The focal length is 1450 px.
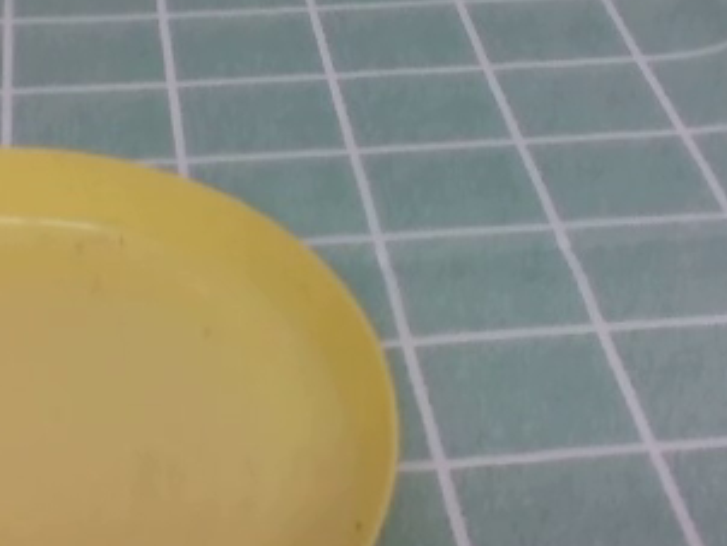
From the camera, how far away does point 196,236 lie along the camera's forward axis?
1.128ft

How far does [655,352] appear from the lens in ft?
1.109

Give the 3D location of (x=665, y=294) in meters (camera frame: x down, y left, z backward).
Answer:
(0.005, -0.072, -0.354)

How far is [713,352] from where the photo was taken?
1.114ft

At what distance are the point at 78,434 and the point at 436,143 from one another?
0.449 feet

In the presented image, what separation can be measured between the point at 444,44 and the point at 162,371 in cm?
15.7

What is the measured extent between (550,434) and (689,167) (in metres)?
0.111

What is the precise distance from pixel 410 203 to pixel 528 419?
0.254 ft

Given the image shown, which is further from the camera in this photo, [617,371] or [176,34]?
[176,34]

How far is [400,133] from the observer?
1.296 feet

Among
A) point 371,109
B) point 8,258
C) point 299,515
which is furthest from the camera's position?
point 371,109

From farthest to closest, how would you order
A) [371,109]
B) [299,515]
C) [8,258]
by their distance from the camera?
[371,109]
[8,258]
[299,515]

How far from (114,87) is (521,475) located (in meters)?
0.168

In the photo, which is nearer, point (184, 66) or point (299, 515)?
point (299, 515)

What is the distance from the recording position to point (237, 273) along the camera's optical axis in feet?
1.110

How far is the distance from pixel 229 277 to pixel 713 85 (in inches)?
6.56

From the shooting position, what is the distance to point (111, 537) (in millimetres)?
286

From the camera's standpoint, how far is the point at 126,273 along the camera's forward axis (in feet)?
1.126

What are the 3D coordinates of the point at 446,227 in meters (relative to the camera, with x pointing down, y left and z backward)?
(-0.012, -0.021, -0.366)

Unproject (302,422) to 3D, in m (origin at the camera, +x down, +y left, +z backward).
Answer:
(0.032, 0.013, -0.309)

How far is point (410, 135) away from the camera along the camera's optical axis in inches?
15.53

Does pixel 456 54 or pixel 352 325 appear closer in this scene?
pixel 352 325

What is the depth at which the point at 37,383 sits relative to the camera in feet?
1.037
